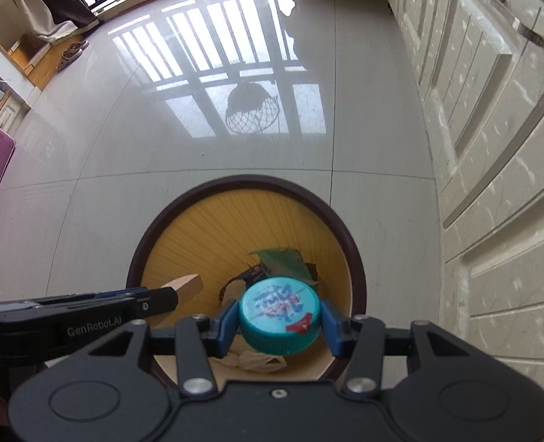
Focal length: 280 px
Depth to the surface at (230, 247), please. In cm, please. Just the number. 40.5
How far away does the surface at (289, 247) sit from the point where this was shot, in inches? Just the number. 15.8
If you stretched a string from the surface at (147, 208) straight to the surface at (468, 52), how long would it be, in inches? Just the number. 28.4
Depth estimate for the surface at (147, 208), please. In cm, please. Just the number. 64.4
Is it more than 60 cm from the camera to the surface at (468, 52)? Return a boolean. False
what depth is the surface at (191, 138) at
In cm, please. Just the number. 70.1
